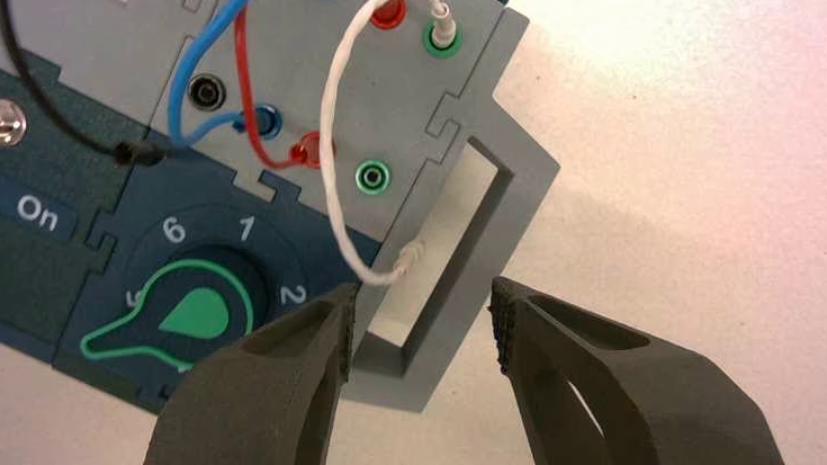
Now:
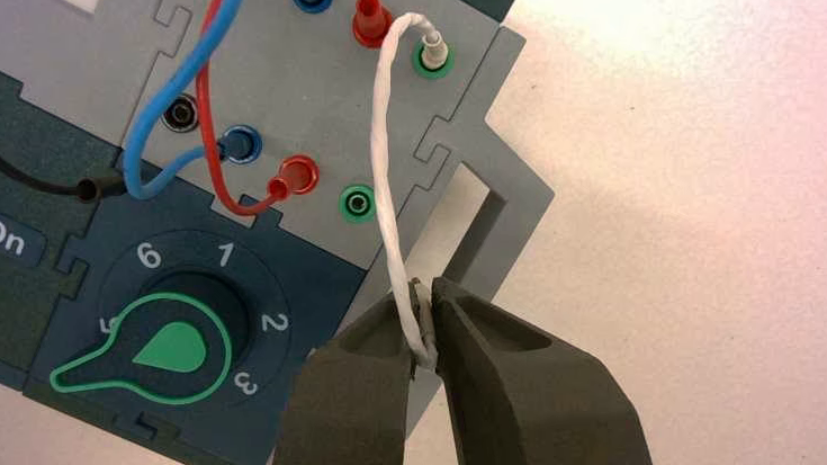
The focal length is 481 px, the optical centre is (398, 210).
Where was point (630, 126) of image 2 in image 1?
[633, 114]
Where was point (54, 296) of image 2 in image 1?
[84, 271]
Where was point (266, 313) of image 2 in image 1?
[285, 285]
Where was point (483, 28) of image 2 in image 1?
[489, 10]
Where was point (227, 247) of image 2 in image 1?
[248, 221]
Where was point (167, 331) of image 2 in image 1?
[192, 296]
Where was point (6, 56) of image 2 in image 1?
[46, 43]
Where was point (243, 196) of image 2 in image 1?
[264, 171]
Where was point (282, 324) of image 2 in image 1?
[301, 297]
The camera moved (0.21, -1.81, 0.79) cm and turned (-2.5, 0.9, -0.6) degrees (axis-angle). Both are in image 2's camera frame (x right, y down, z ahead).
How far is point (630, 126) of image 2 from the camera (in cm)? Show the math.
Match in image 1: (633, 114)
Lens distortion: small
Corrected for the turn = (633, 114) rotated by (2.5, -0.9, 0.6) degrees = (627, 95)
Disparity in y = 95 - 126 = -31 px
Pixels from centre = 95 - 210 = -115 px
Depth = (focal length × move down - pixels from centre × move ahead) / disparity = (481 × (-1.81) - (-115) × 0.79) / (-31) = (-870.61 - (-90.85)) / (-31) = -779.76 / (-31) = 25.2 cm
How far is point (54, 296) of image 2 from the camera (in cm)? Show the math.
Match in image 1: (84, 271)
Lens distortion: small
Corrected for the turn = (84, 271) rotated by (2.5, -0.9, 0.6) degrees = (74, 247)
Disparity in y = 247 - 296 = -49 px
Pixels from centre = 247 - 210 = 37 px
Depth = (focal length × move down - pixels from centre × move ahead) / disparity = (481 × (-1.81) - 37 × 0.79) / (-49) = (-870.61 - 29.23) / (-49) = -899.84 / (-49) = 18.4 cm
